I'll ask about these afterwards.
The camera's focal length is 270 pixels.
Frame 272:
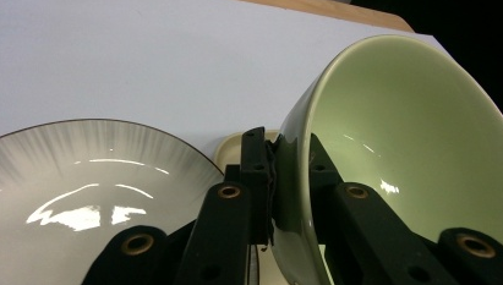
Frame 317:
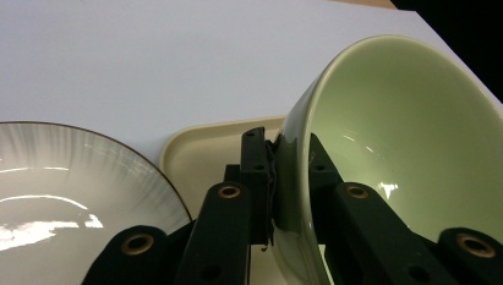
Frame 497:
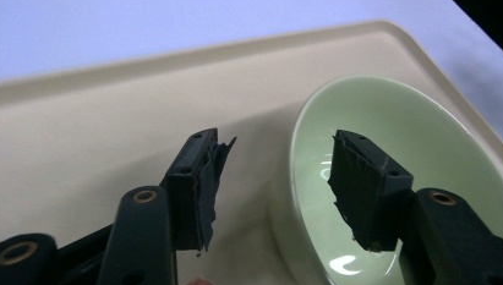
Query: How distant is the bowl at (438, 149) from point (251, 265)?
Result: around 13.6 cm
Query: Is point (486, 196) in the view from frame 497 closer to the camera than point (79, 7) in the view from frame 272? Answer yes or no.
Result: yes
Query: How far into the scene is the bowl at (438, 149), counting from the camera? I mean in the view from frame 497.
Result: around 16.7 cm
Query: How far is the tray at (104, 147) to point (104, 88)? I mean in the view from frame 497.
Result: around 3.7 cm
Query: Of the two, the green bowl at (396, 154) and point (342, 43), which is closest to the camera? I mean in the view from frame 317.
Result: the green bowl at (396, 154)
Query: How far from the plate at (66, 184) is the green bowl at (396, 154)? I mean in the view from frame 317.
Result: around 21.5 cm
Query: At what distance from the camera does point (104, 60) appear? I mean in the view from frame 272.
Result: around 24.0 cm
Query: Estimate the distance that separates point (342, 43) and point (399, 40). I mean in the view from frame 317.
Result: around 28.9 cm
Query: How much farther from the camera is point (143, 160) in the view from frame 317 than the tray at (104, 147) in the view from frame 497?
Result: 2.8 cm
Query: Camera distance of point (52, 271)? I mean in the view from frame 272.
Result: around 14.8 cm
